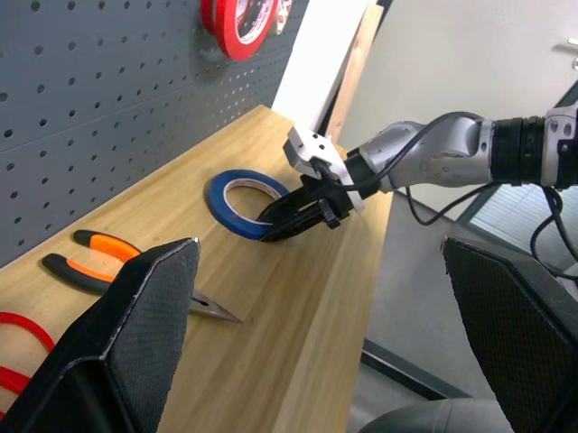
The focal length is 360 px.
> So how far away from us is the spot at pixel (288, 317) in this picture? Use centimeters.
32.5 centimeters
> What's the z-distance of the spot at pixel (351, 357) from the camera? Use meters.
0.323 meters
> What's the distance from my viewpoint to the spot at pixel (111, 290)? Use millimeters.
69 millimeters
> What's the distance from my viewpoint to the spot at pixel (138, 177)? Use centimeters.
38.9 centimeters
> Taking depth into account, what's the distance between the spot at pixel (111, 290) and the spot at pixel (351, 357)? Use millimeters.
293 millimeters
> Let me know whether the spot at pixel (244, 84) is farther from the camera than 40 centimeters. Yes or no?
yes
